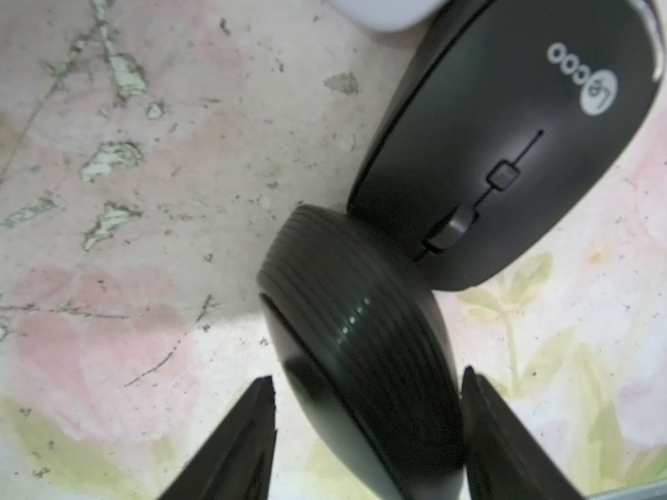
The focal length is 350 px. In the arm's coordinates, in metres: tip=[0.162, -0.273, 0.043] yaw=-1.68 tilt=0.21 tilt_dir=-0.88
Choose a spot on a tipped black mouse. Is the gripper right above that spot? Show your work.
Tipped black mouse: pixel (363, 361)
Spot straight below the gripper: (355, 318)
Gap right in the image ≈ -0.003 m
Gap up in the image ≈ 0.026 m (measured in the arm's xy plane; from this camera angle, the point appears below the landing spot)
Image right, in the arm's axes = (cos(yaw), sin(yaw)) = (cos(-1.68), sin(-1.68)) = (-0.109, -0.994)
Image up, in the arm's axes = (-sin(yaw), cos(yaw)) = (0.994, -0.109)
Move = gap right × image right + gap up × image up = -0.003 × (-0.109, -0.994) + 0.026 × (0.994, -0.109) = (0.026, 0.000) m
Target = tip + move = (0.162, -0.273) + (0.026, 0.000) = (0.188, -0.273) m
Length of the move = √(0.026² + 0.000²) = 0.026 m
Lined up (within 0.02 m)? 0.026 ≥ 0.02, so no
